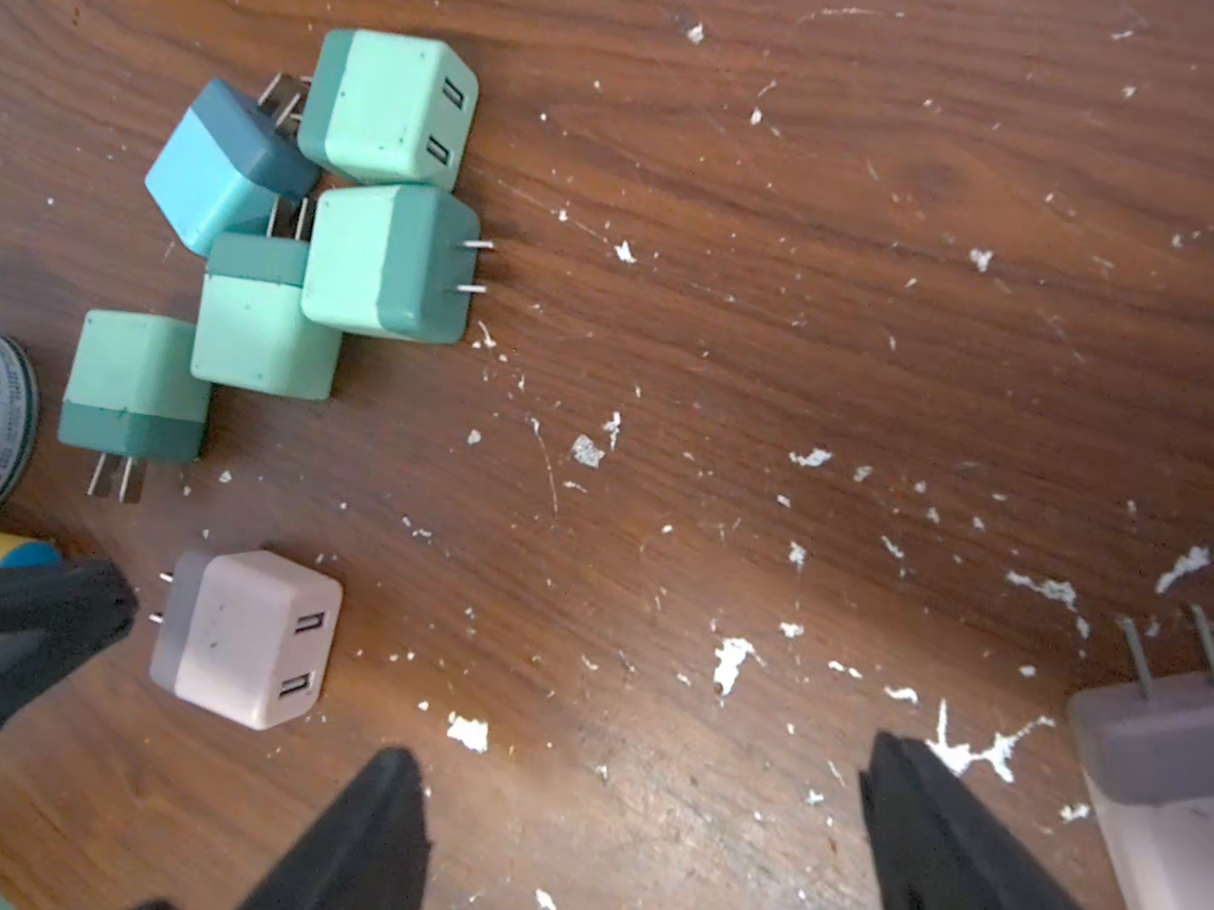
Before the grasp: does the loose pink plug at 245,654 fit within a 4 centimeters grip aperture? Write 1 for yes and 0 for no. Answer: 0
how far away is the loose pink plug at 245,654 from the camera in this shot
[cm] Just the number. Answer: 21.3
